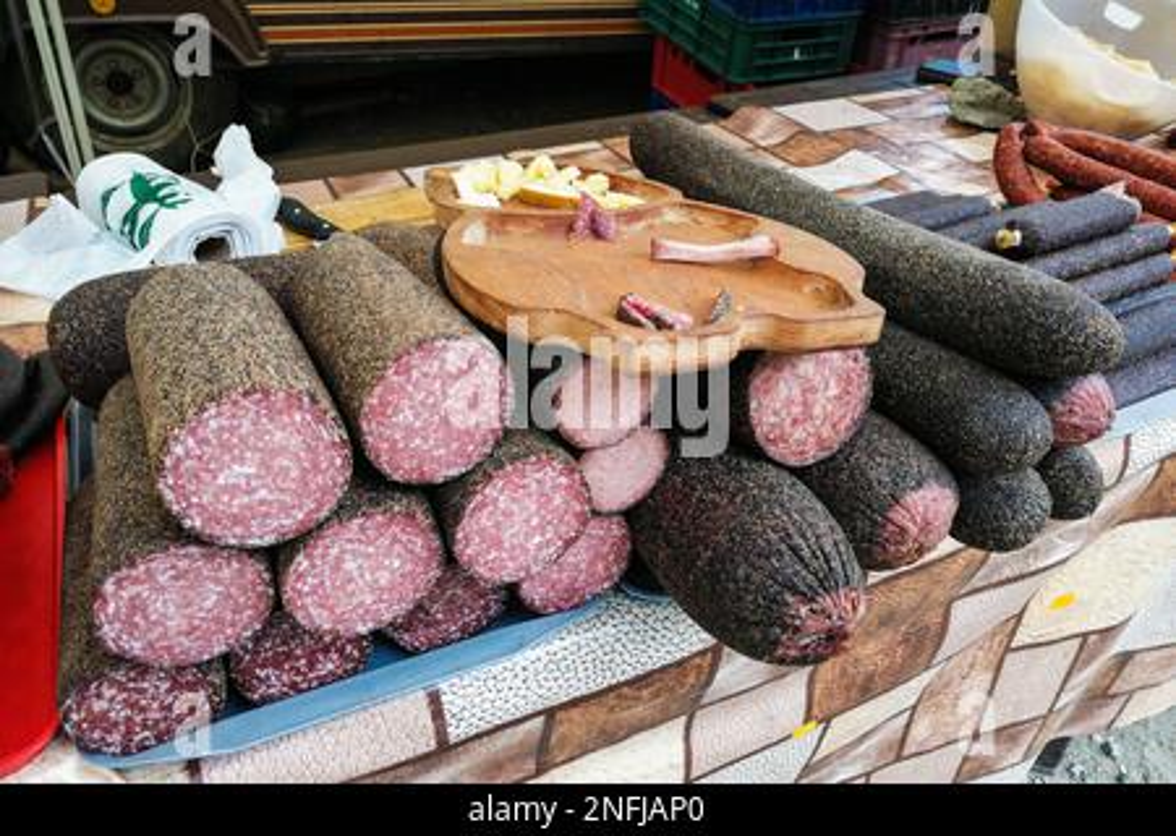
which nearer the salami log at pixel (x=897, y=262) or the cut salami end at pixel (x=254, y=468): The cut salami end.
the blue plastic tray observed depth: 834 mm.
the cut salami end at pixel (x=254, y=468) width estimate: 101 mm.
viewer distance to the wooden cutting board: 887 mm.
